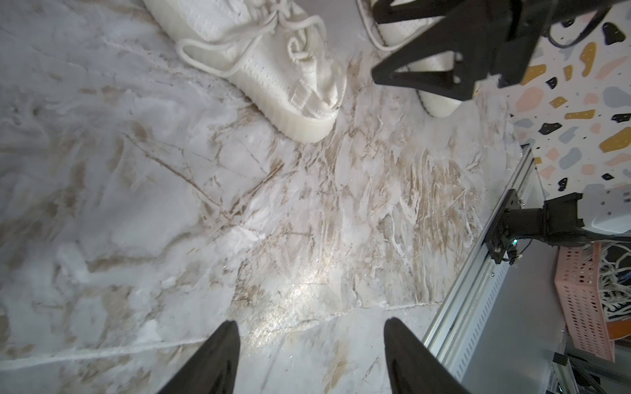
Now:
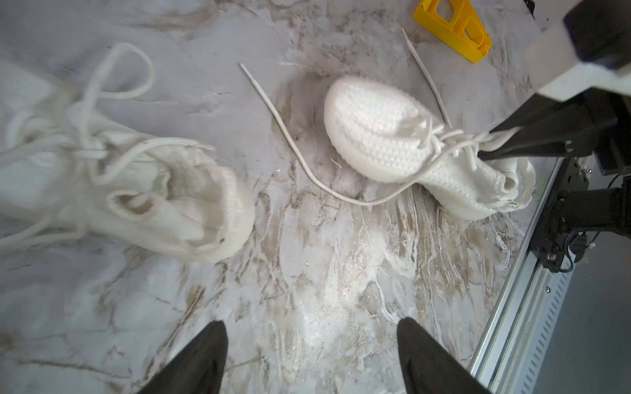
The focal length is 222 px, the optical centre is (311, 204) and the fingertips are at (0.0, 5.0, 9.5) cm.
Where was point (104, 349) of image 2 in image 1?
[207, 174]
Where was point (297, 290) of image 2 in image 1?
[342, 196]
